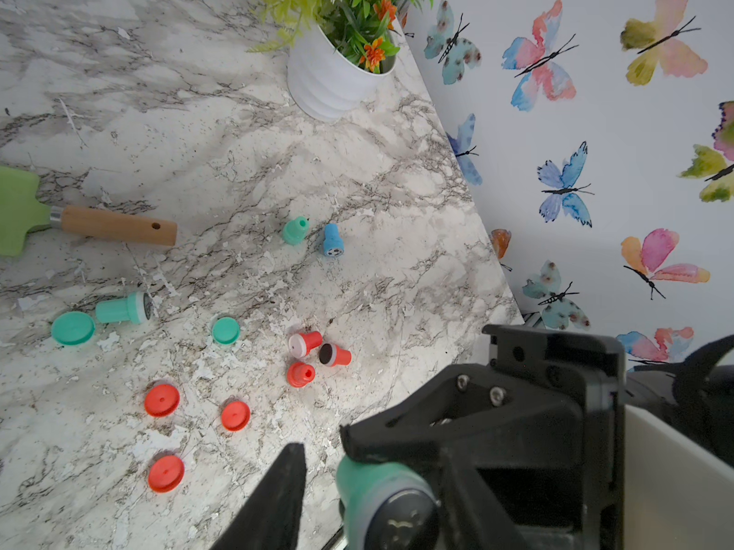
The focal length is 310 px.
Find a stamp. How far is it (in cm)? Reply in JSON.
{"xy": [363, 480], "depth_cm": 9.4}
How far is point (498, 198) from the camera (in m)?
0.69
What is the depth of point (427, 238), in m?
0.55
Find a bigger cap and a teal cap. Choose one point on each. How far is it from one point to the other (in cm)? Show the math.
Bigger cap: at (72, 328), depth ≈ 25.4 cm
Teal cap: at (225, 331), depth ≈ 32.1 cm
Offset in the image plane ≈ 9.7 cm
Depth offset = 32.1 - 25.4 = 6.7 cm
Straight-line distance = √(offset in the image plane² + depth offset²) = √(9.7² + 6.7²) = 11.8 cm
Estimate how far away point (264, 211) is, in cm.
37.9
